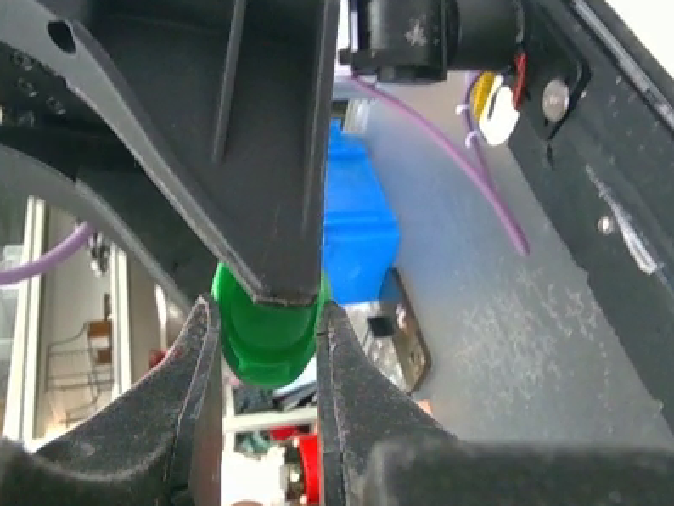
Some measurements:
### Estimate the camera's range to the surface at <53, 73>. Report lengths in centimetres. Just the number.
18.4

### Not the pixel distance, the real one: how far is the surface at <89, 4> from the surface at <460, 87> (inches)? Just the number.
21.2

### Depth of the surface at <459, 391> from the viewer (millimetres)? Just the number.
711

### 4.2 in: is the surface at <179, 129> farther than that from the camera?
Yes

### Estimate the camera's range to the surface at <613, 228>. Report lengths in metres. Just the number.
0.452

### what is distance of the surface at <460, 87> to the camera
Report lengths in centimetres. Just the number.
64.5

